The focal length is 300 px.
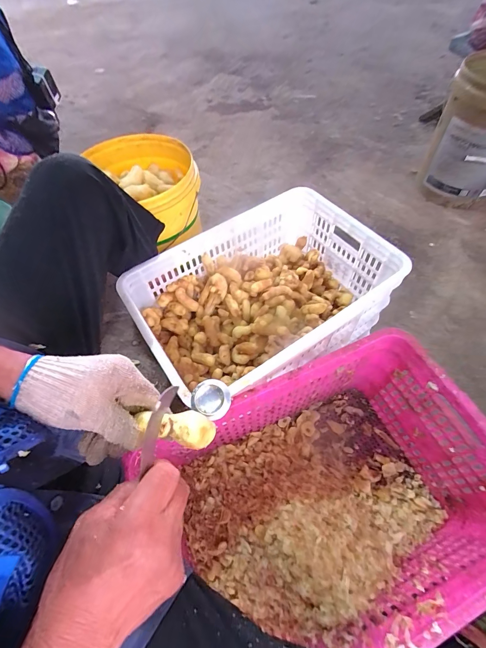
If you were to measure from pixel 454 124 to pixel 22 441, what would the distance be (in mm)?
1329

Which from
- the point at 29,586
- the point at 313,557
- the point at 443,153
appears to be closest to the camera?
the point at 29,586

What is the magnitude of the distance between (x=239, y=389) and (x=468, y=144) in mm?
1093

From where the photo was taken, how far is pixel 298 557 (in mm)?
481

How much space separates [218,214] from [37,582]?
109.5 centimetres

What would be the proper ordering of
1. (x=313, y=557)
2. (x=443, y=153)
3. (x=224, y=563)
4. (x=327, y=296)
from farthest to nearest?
(x=443, y=153) → (x=327, y=296) → (x=224, y=563) → (x=313, y=557)

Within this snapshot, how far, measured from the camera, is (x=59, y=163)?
424mm

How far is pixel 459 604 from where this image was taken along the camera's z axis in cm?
35.3

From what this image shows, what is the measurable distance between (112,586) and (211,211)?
3.623 feet

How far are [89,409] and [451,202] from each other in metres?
1.31

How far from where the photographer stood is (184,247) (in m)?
0.66

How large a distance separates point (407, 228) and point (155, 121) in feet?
3.92

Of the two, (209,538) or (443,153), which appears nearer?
(209,538)

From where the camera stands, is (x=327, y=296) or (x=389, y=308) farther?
(x=389, y=308)

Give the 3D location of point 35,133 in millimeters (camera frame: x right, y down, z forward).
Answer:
(-567, -520, 826)

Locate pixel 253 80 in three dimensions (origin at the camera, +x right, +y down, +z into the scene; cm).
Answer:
(6.4, -150.4, 186.8)

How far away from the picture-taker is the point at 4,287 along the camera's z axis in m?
0.42

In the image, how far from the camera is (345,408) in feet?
2.37

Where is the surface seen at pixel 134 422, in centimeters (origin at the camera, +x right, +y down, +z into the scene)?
(-11.0, 9.9, 30.6)

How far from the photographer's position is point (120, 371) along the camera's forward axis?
0.31 m

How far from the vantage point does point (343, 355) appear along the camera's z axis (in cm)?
53.3

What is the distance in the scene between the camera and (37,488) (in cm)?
28.2

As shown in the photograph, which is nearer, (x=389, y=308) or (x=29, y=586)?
(x=29, y=586)
